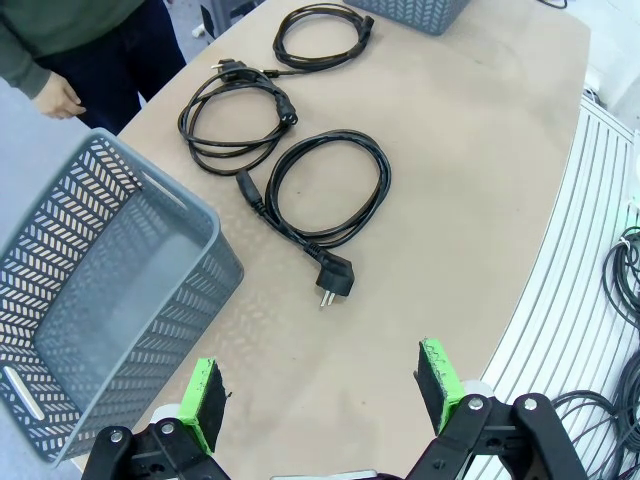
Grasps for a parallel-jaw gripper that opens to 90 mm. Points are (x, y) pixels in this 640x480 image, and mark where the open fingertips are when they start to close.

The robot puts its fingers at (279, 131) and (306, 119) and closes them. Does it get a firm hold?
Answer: No

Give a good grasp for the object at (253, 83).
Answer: [[258, 99], [286, 88]]

